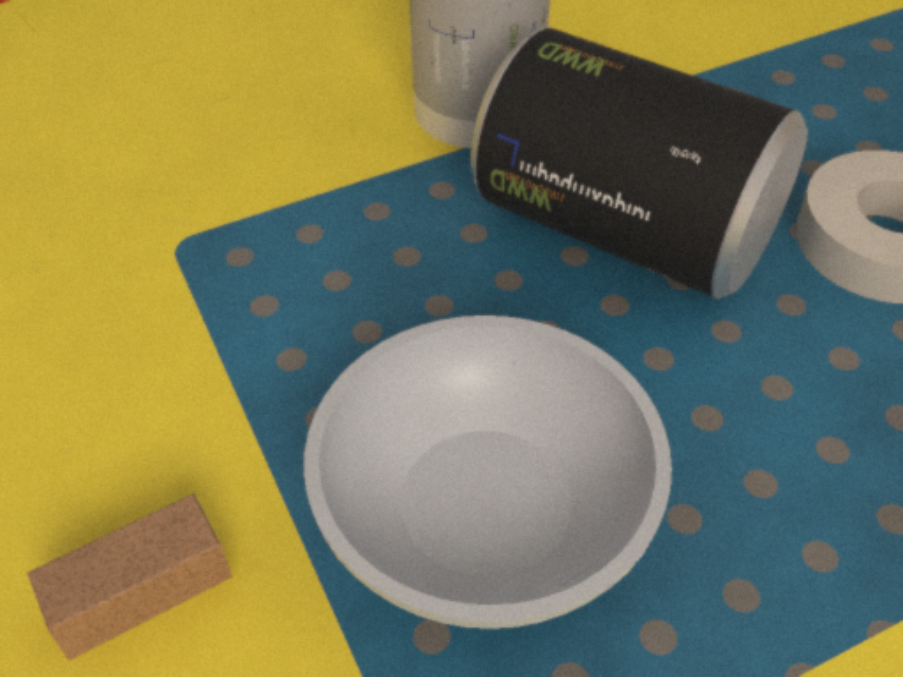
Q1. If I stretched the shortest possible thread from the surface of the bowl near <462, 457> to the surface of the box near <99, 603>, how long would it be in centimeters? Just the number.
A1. 3.0

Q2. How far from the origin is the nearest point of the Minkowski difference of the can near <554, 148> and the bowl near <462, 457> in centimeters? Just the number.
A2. 5.2

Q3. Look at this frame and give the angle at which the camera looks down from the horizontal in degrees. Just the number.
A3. 49

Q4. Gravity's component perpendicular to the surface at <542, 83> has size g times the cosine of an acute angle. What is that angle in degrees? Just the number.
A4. 27

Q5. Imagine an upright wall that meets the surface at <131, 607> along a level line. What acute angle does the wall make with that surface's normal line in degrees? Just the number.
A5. 90

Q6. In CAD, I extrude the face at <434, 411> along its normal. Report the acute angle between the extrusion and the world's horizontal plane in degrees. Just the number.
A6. 54

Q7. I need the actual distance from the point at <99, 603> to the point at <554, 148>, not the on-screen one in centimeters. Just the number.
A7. 21.7

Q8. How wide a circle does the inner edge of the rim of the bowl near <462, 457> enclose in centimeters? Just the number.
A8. 10.3

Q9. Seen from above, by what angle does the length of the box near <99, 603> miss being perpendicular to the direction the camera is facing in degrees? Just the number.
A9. 31

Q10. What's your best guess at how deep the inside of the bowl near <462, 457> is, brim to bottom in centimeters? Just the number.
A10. 2.8

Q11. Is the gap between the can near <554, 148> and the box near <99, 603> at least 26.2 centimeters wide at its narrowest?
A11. no

